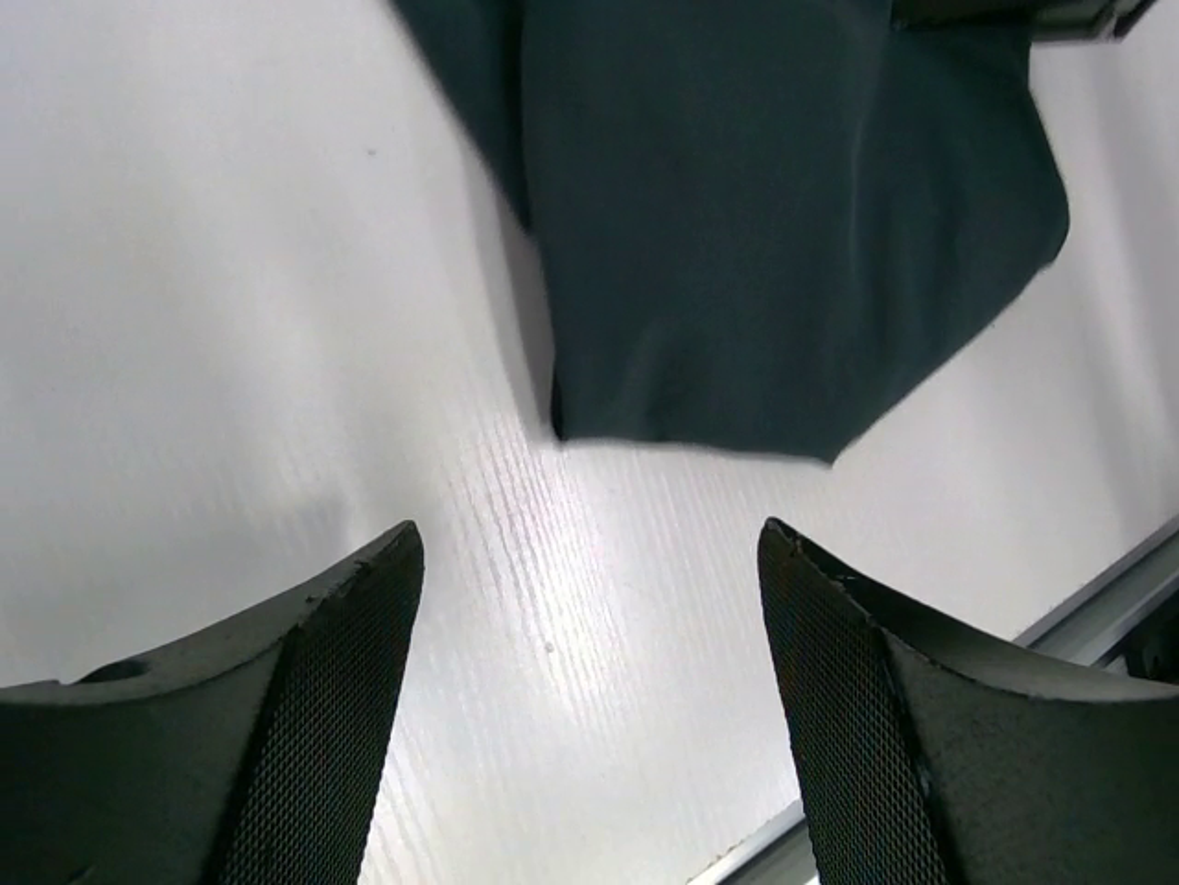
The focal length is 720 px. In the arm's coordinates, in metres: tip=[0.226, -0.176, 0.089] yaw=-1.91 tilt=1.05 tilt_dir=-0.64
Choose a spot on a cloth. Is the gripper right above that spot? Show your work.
Cloth: at (783, 201)
Spot straight below the gripper: (465, 517)
Gap right in the picture: about 0.115 m
Gap up in the picture: about 0.116 m
Picture right, in the arm's axes = (cos(yaw), sin(yaw)) = (cos(-1.91), sin(-1.91)) = (-0.333, -0.943)
Picture up, in the arm's axes = (-sin(yaw), cos(yaw)) = (0.943, -0.333)
Move = gap right * picture right + gap up * picture up = 0.115 * (-0.333, -0.943) + 0.116 * (0.943, -0.333) = (0.071, -0.147) m
Goal = tip + move = (0.226, -0.176) + (0.071, -0.147) = (0.297, -0.323) m
Length of the move = sqrt(0.071^2 + (-0.147)^2) = 0.163 m
Lined up (within 0.02 m)? 0.163 >= 0.02, so no
